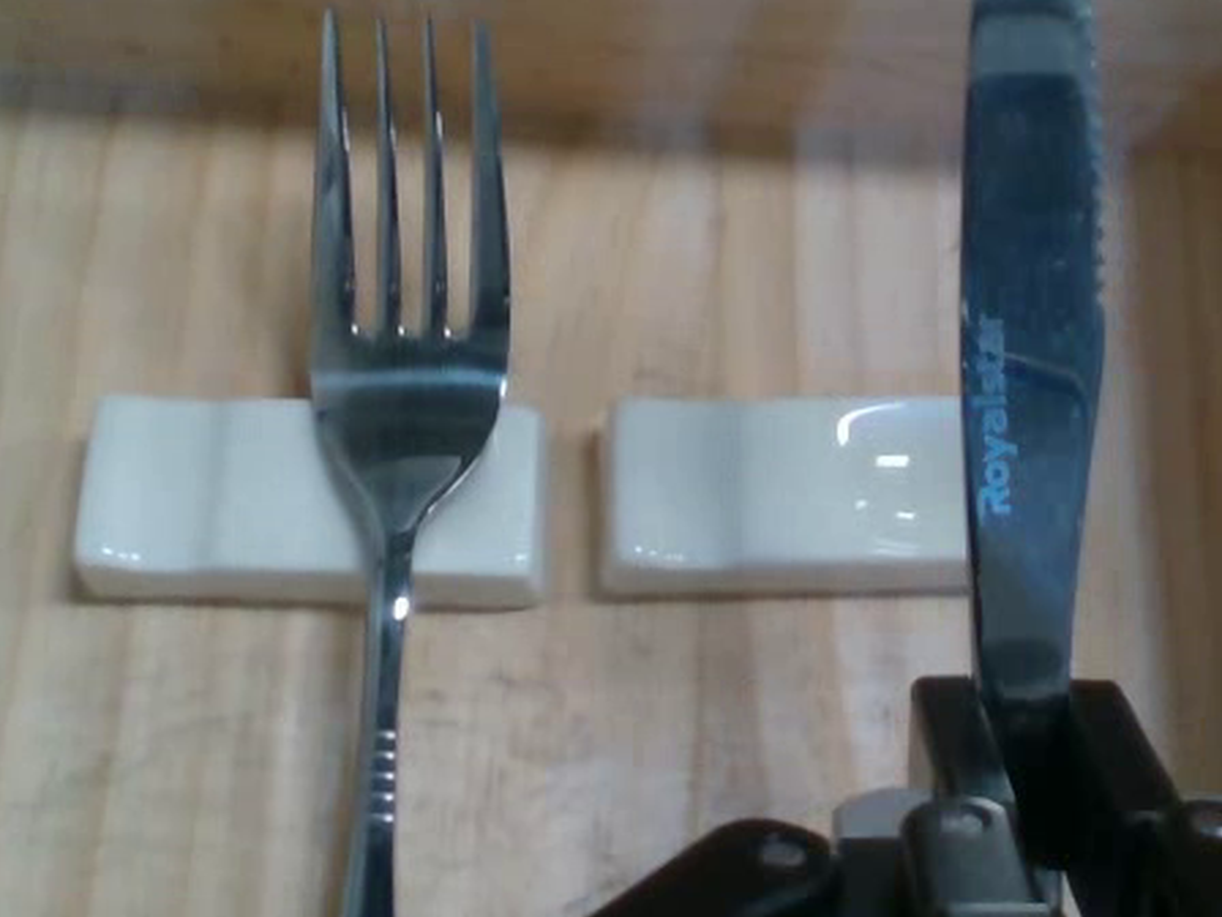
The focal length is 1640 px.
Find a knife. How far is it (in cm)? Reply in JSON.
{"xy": [1032, 369], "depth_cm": 18.3}
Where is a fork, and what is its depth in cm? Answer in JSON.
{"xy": [402, 397], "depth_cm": 27.7}
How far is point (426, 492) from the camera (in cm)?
27.5
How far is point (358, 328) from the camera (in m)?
0.281
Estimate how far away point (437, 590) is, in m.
0.280
